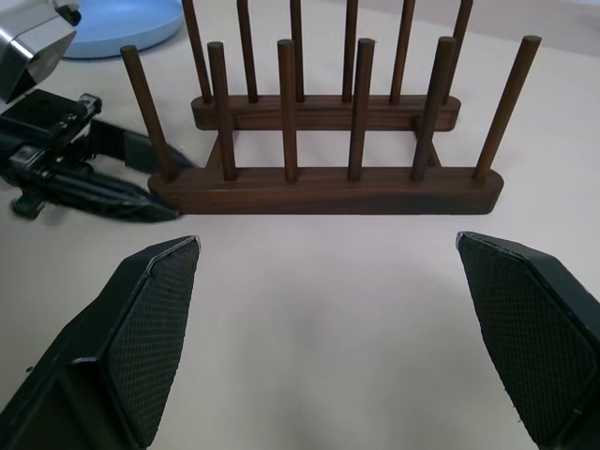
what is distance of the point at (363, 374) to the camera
14.9 cm
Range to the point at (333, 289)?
18.1 cm
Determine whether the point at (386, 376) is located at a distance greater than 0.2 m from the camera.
No
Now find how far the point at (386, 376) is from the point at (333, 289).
4.8 cm
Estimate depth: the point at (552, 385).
6.5 cm
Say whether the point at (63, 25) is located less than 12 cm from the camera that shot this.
No
